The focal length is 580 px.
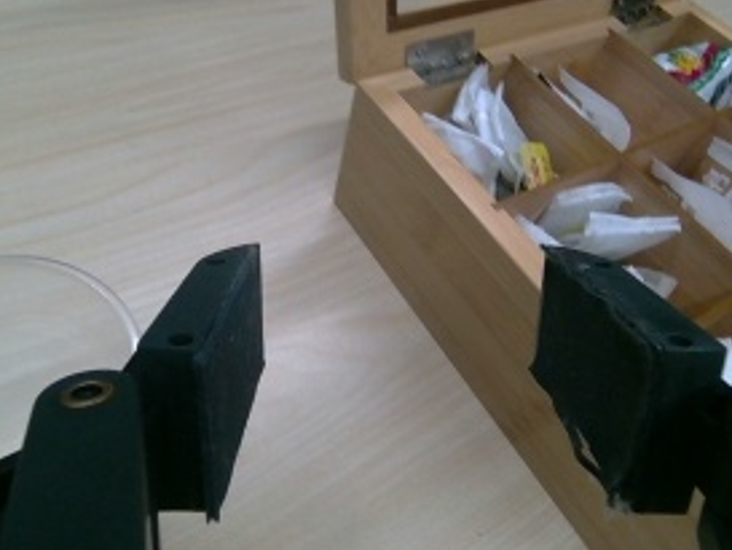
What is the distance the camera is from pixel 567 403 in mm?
95

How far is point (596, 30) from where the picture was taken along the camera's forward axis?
0.977 ft

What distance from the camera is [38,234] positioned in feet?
0.853

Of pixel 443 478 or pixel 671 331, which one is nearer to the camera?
pixel 671 331

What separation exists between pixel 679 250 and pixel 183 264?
0.209 meters

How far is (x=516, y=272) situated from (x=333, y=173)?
0.468 ft

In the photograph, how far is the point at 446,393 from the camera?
0.818 ft

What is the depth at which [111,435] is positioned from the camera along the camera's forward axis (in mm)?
61

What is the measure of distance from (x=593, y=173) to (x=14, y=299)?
0.244 m

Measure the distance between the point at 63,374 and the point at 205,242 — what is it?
8.4cm

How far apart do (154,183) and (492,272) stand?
0.176 meters

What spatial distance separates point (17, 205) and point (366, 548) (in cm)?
21.7

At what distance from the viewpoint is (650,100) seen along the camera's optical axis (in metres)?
0.293

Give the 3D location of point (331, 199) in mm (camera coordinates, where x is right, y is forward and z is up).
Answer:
(-18, 300, 39)

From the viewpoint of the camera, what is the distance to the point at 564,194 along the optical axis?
0.228 m

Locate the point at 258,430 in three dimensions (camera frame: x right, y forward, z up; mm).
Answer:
(-42, 226, -60)

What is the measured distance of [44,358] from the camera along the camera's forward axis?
227mm

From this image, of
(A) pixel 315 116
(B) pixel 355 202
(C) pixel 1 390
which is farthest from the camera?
(A) pixel 315 116

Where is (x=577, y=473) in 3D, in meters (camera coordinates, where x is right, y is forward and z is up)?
(0.076, 0.211, -0.071)

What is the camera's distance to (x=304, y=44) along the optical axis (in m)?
0.376

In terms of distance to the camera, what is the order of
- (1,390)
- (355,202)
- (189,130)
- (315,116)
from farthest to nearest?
(315,116)
(189,130)
(355,202)
(1,390)

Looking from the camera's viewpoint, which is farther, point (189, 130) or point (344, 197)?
point (189, 130)

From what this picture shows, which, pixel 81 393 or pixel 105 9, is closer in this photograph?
pixel 81 393
